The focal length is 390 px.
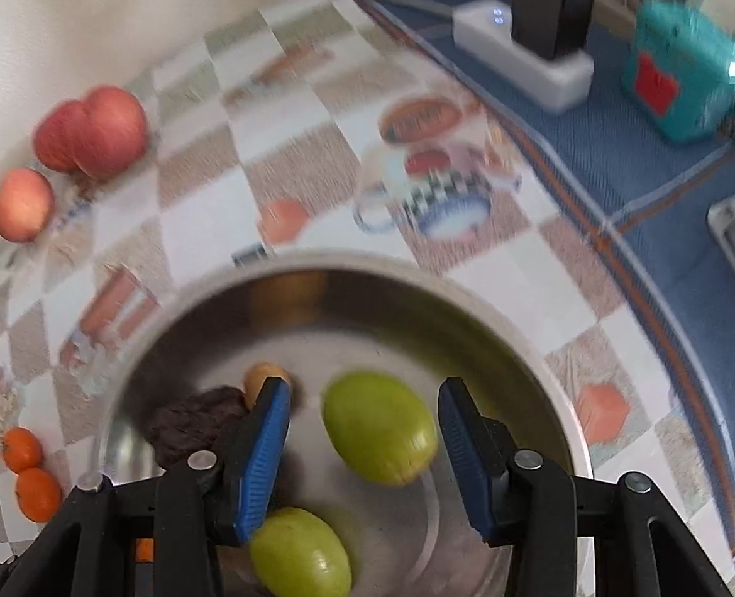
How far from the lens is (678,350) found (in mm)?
153

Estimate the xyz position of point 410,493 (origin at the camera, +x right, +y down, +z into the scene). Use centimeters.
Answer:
(2.0, 9.0, 16.2)

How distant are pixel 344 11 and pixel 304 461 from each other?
0.38 meters

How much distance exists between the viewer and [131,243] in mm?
233

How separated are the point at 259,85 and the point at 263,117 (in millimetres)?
65

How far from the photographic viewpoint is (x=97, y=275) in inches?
9.09

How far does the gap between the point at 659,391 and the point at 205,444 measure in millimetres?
222

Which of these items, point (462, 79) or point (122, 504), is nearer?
point (122, 504)

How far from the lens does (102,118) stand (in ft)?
0.75

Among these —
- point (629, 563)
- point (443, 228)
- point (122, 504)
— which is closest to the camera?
point (629, 563)

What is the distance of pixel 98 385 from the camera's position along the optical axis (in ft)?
0.68

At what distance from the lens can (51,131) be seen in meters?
0.26

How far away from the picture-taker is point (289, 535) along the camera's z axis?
132 mm

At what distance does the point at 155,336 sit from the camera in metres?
0.17

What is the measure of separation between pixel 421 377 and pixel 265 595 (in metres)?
0.14

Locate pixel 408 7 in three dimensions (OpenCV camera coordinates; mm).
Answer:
(41, -282, 297)

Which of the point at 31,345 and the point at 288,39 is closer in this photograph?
the point at 31,345

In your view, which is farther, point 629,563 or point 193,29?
point 193,29

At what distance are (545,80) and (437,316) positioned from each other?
0.19 m

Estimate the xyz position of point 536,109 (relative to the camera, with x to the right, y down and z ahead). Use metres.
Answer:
(0.120, -0.133, 0.232)

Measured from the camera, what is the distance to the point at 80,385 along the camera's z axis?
0.21 meters

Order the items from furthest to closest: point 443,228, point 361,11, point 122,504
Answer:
point 361,11
point 443,228
point 122,504

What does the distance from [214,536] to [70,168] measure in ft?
1.32
